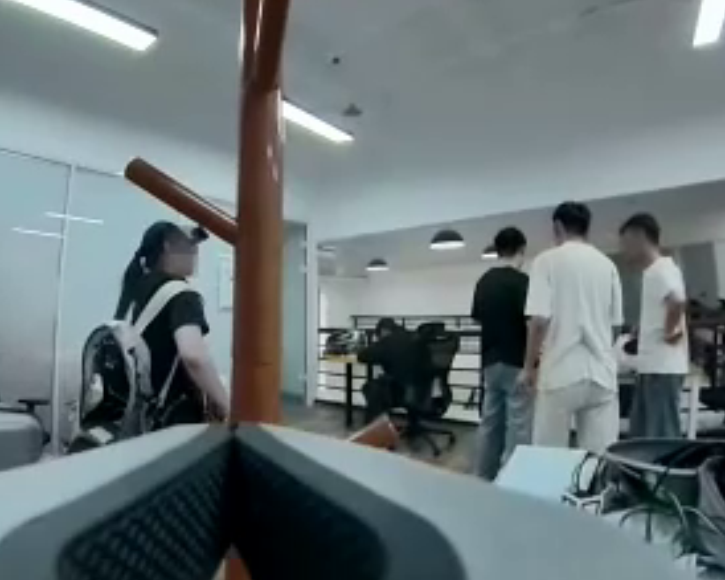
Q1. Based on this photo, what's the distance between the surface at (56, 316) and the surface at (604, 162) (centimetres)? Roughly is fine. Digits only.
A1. 495

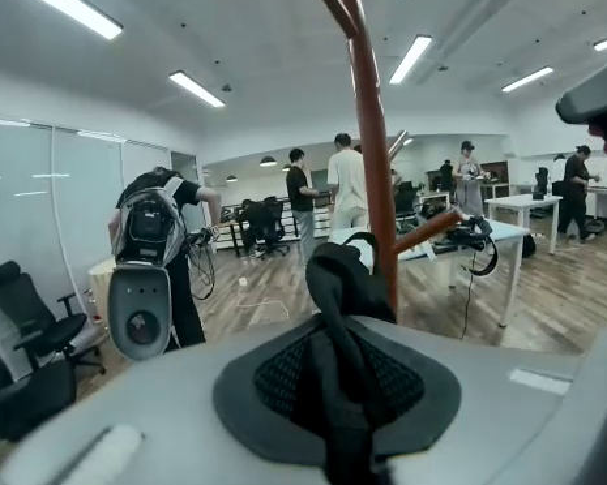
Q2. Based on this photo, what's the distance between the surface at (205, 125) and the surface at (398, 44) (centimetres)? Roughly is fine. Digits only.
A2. 440

